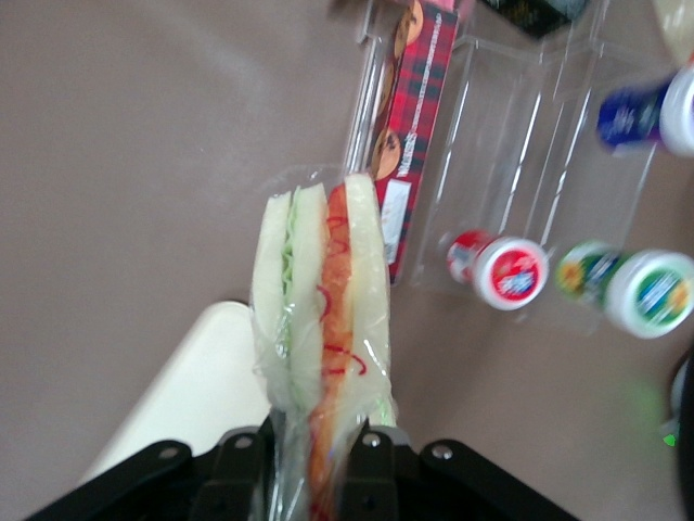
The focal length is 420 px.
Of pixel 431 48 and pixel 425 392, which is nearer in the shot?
pixel 431 48

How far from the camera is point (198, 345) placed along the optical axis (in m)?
0.477

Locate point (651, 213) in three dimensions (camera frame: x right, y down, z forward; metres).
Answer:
(0.377, -0.060, 0.521)

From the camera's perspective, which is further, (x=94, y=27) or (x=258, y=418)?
(x=258, y=418)

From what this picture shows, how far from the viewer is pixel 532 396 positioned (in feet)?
1.809

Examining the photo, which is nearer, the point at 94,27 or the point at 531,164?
the point at 94,27

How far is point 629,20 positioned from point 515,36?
0.451 ft

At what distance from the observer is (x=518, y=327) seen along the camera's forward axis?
20.79 inches

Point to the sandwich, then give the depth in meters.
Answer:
(320,304), 0.150 meters

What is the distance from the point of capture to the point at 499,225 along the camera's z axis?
0.492 metres

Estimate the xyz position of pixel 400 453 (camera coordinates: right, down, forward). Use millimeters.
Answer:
(12, 48, 104)

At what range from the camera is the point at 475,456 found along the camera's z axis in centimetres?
10.1

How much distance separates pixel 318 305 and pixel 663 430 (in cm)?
67.4

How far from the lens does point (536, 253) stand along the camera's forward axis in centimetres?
32.9

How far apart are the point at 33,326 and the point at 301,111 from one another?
37.5 cm

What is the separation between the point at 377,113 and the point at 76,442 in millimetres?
508

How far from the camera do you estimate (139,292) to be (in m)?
0.460

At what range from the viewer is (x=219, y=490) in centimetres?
8.3
